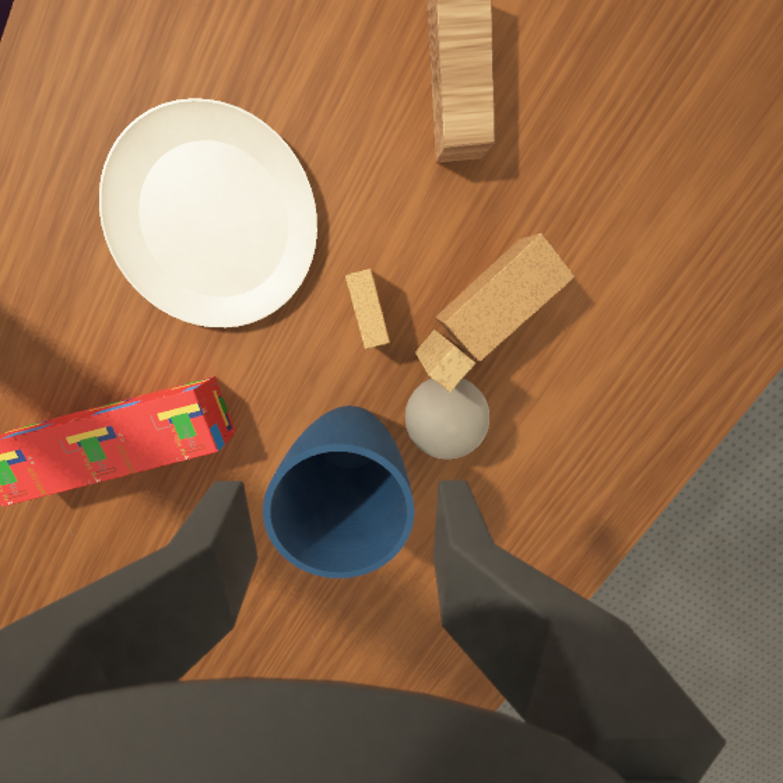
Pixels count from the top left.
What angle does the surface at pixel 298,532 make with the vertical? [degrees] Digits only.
2
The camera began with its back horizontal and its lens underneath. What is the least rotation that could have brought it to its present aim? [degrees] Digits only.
15
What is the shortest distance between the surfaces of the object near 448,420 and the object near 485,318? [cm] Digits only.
1.8
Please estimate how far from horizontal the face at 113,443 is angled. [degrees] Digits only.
0
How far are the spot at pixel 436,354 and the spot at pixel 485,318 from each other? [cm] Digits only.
4.9
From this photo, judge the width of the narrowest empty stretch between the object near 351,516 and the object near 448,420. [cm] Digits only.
1.3
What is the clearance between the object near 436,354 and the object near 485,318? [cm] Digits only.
0.4
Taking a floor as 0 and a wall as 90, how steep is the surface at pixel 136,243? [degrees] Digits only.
18
